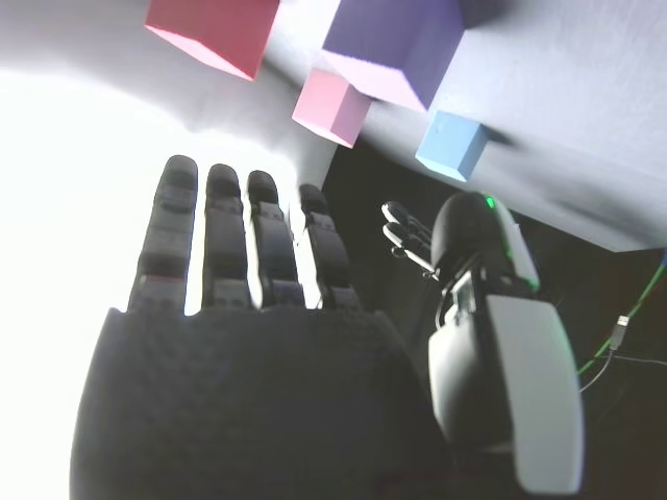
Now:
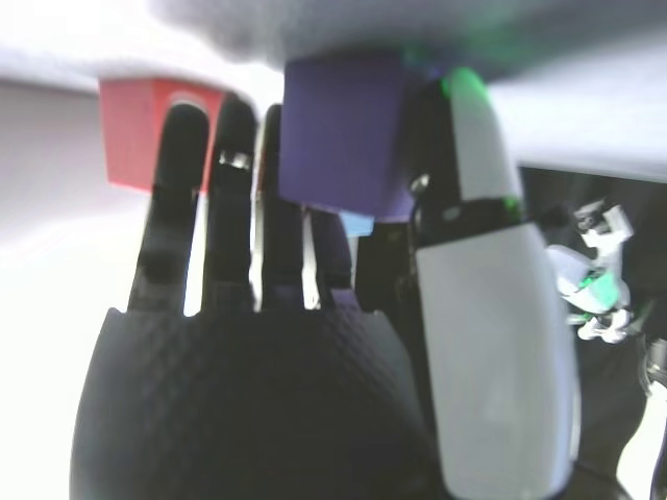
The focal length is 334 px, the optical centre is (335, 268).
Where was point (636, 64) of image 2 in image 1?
[552, 14]
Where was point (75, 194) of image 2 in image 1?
[75, 43]
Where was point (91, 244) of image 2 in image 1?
[72, 98]
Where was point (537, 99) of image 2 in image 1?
[494, 54]
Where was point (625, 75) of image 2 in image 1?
[546, 28]
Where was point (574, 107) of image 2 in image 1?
[516, 70]
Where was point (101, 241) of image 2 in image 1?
[83, 100]
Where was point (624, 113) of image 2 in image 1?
[545, 84]
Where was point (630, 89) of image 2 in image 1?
[548, 46]
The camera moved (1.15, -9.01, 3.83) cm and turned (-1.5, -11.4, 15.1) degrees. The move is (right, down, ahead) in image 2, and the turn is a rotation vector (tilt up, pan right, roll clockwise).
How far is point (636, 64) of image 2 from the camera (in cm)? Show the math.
Match in image 1: (552, 14)
Lens distortion: too large to triangulate
Depth: about 8.0 cm
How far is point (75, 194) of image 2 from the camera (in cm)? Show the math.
Match in image 1: (75, 43)
Lens distortion: too large to triangulate
Depth: about 30.2 cm
